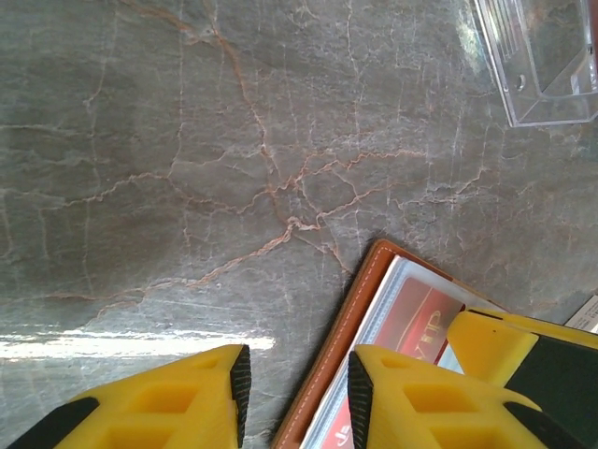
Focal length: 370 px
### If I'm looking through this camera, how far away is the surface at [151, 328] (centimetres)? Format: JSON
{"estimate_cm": 11.7}

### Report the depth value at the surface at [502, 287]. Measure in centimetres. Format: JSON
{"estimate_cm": 21.8}

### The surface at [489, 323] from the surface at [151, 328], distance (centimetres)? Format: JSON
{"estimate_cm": 13.5}

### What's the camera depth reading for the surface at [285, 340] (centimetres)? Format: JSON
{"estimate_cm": 14.6}

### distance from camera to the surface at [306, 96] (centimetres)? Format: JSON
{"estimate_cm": 12.3}

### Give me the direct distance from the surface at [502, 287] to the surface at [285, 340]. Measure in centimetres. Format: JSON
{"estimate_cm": 14.7}

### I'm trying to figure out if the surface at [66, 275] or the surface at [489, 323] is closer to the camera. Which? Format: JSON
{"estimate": "surface at [66, 275]"}

